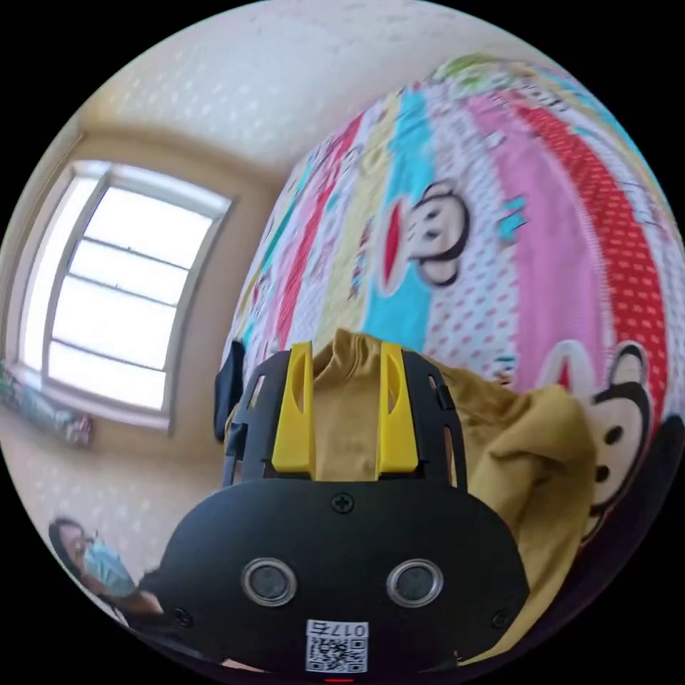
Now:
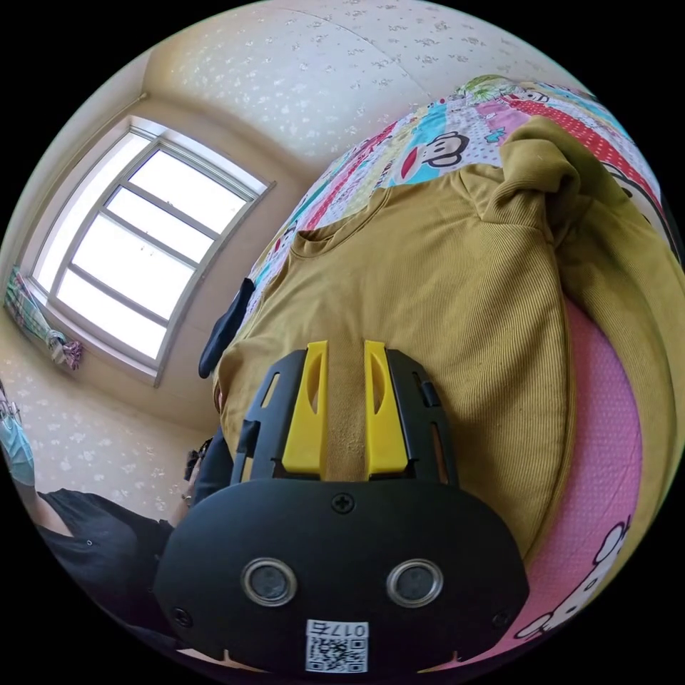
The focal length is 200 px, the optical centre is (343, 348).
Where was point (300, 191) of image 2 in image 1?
[265, 201]
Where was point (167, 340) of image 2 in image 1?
[169, 389]
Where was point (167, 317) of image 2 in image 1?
[161, 366]
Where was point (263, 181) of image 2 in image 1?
[225, 197]
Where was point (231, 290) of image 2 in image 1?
[220, 328]
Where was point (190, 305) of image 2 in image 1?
[181, 348]
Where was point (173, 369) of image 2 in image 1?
[183, 417]
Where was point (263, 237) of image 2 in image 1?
[237, 261]
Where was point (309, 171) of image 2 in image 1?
[271, 177]
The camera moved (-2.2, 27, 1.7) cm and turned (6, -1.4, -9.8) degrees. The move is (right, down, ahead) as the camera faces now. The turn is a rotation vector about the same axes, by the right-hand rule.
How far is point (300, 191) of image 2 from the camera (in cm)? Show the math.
Same point in image 1: (265, 201)
Lens distortion: too large to triangulate
Depth ~ 155.9 cm
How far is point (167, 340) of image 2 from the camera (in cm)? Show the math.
Same point in image 1: (169, 389)
Lens distortion: too large to triangulate
Depth ~ 126.2 cm
